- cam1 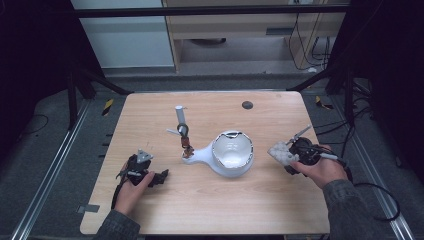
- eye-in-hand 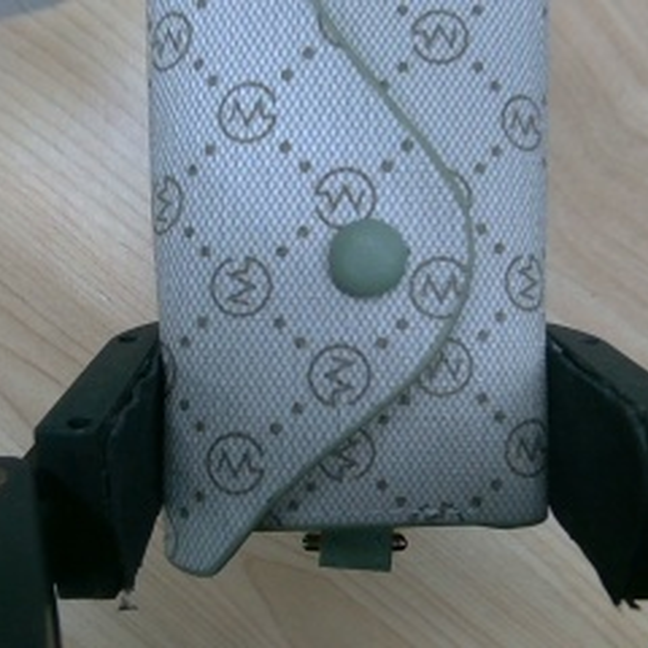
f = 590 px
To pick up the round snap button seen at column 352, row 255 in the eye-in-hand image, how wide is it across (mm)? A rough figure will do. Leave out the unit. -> 11
